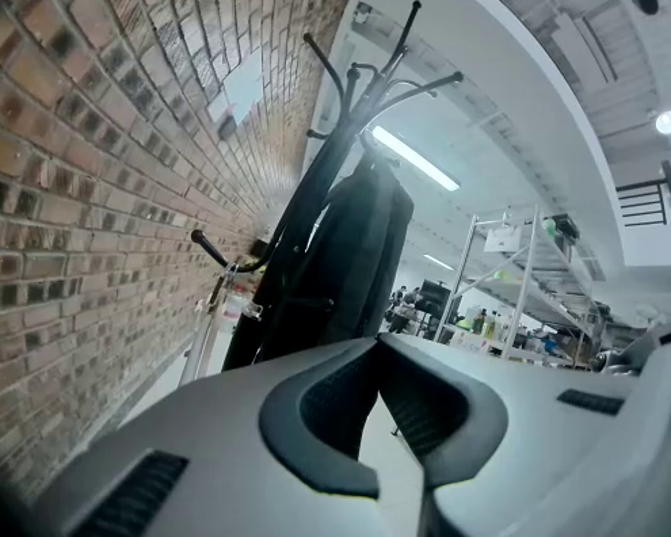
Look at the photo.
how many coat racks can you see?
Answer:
just one
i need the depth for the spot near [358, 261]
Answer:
0.26 metres, roughly.
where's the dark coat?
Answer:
it's hanging on the black coat rack.
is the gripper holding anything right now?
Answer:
no, the gripper isn't holding anything.
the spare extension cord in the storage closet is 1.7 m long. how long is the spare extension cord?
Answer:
1.7 m
